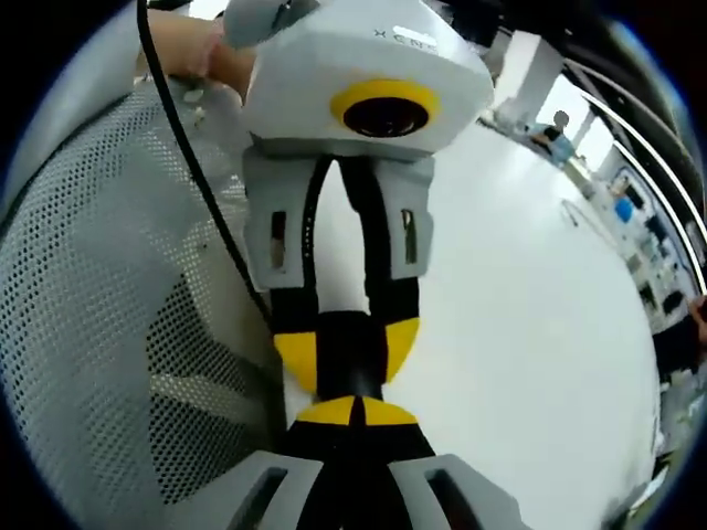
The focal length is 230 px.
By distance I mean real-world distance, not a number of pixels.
Operator: Any idea how far the spot at pixel (510, 334) is from the spot at pixel (541, 255)? Round it. Reply in plain English.
Robot: 17 centimeters or so.
Operator: Less than 4 centimeters from the camera: is that where the spot at pixel (421, 145) is?
Robot: No.
Operator: In the actual world, the spot at pixel (418, 339) is how far from the spot at pixel (421, 145)? Round it. Reply in plain English.
Robot: It's about 13 centimeters.
Operator: Which object has the greater depth, the spot at pixel (375, 428) or the spot at pixel (510, 334)? Reply in plain English.
Robot: the spot at pixel (510, 334)
Operator: the spot at pixel (541, 255) or the spot at pixel (418, 339) nearer to camera
Reply in plain English.
Robot: The nearer one is the spot at pixel (418, 339).
